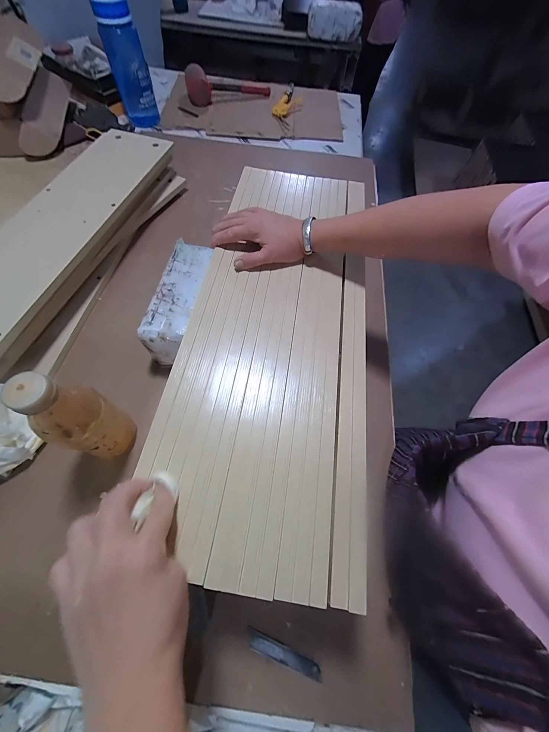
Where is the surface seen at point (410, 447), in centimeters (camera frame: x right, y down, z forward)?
(22.7, 13.6, 44.7)

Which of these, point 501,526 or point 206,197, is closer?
point 501,526

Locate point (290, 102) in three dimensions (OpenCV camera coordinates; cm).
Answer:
(6.3, -101.8, 103.6)

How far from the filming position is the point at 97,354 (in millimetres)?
497

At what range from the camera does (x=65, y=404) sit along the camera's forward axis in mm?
294

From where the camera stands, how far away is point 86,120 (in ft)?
2.966

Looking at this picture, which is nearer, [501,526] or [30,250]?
[501,526]

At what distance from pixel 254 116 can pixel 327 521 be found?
1263mm

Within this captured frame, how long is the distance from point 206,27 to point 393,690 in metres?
2.661

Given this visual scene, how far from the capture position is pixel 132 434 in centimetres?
42.8

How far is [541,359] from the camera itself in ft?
0.746

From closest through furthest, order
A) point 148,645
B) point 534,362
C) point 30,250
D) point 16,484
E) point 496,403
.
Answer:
point 148,645
point 534,362
point 496,403
point 16,484
point 30,250

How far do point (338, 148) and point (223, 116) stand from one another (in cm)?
42.2

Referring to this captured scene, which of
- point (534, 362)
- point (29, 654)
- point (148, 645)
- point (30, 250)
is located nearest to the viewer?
point (148, 645)

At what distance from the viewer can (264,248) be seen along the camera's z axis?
0.381 meters

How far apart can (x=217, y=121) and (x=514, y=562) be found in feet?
4.297

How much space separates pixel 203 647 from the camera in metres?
0.329

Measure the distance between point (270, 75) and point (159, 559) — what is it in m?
2.610

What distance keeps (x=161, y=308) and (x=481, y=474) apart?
17.95 inches

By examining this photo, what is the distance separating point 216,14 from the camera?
1447 millimetres

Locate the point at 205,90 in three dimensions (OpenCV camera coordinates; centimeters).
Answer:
(-26.0, -103.7, 101.0)

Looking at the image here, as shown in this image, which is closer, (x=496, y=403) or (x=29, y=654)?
(x=496, y=403)

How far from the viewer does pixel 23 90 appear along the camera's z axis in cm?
67.1
